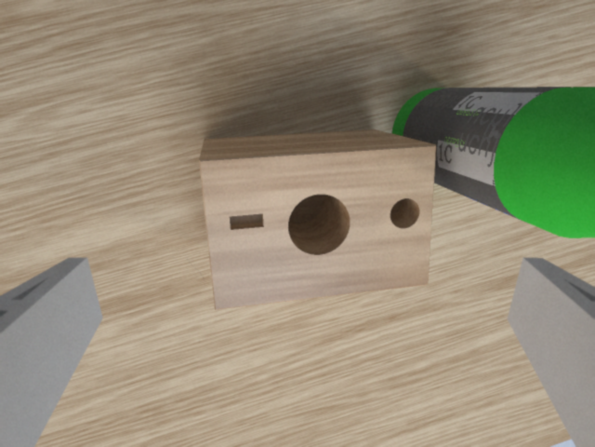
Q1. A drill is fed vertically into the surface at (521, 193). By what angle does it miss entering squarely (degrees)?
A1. 89°

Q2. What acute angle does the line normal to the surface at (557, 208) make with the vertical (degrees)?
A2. 70°

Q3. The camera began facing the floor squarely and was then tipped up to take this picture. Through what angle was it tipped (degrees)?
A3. 20°

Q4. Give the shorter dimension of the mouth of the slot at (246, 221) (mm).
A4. 5 mm

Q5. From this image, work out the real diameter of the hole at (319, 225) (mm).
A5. 25 mm

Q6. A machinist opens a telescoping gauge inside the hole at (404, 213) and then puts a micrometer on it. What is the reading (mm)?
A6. 13 mm

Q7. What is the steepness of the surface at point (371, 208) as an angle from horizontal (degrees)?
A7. 0°

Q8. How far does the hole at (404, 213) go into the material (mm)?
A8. 18 mm

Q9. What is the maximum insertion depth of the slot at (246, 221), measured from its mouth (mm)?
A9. 6 mm

